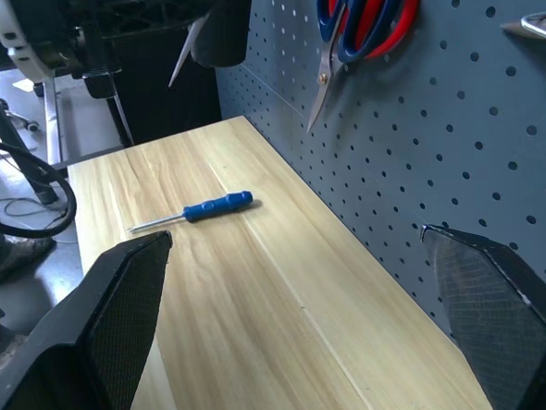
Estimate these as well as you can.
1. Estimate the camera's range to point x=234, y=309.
35.4 centimeters
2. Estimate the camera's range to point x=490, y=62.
20.8 centimeters
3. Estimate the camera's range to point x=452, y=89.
23.5 centimeters
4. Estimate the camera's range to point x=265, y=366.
31.1 centimeters
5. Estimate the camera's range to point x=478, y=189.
24.3 centimeters
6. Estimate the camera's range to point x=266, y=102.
52.3 centimeters
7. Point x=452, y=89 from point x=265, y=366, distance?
25.7 centimeters
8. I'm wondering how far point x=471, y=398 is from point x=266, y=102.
41.6 centimeters
